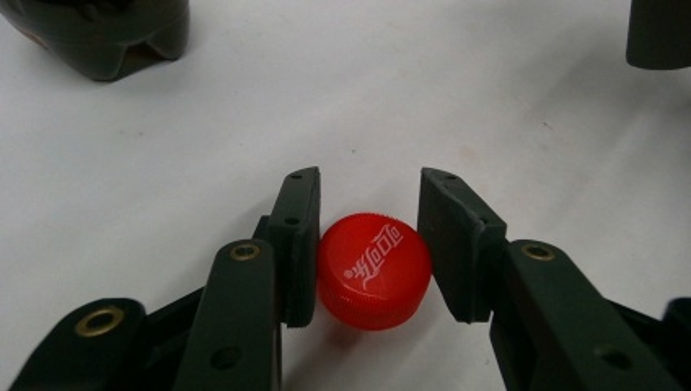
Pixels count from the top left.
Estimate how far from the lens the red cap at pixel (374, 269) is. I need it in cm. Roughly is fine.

8 centimeters

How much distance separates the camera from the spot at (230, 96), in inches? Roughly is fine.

5 inches

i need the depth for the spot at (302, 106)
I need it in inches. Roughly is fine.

6 inches

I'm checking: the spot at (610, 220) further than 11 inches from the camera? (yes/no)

No

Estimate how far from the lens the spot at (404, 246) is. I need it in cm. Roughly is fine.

9 centimeters

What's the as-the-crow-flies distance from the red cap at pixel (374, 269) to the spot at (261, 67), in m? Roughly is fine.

0.10 meters

